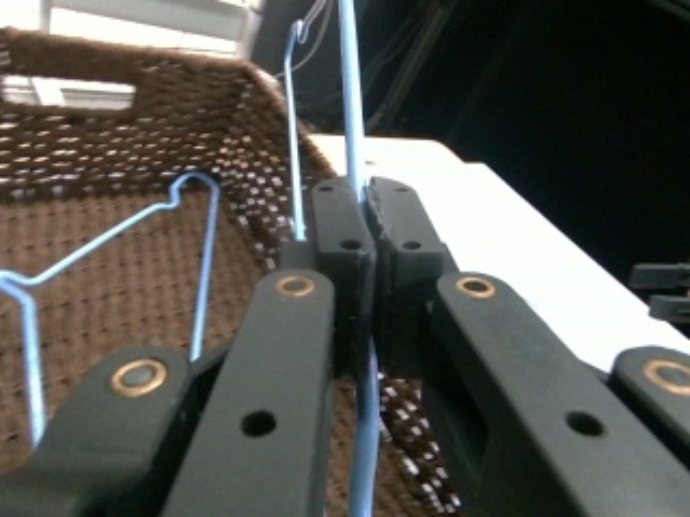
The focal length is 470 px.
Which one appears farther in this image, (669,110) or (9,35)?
(669,110)

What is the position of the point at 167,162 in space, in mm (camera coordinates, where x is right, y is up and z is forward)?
(-153, 82, 395)

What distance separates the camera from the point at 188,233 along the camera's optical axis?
1.224 feet

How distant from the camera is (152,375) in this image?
61mm

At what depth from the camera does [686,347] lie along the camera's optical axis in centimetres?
63.2

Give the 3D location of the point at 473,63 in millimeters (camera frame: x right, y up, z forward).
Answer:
(402, 613, 1481)

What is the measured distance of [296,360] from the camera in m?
0.06

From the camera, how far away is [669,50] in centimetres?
109.6

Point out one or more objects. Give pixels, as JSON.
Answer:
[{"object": "thin wire", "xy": [352, 162]}]

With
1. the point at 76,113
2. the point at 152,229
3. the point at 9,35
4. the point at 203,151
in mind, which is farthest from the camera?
the point at 203,151

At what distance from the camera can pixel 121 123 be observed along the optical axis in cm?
34.5

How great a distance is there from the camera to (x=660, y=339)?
617 mm

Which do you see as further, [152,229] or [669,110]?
[669,110]

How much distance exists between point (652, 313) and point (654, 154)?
0.89 meters

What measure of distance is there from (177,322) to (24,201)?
0.14 meters

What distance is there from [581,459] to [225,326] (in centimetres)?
29.5

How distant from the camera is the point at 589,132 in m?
1.25

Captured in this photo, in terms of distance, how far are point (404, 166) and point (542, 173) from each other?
831 millimetres
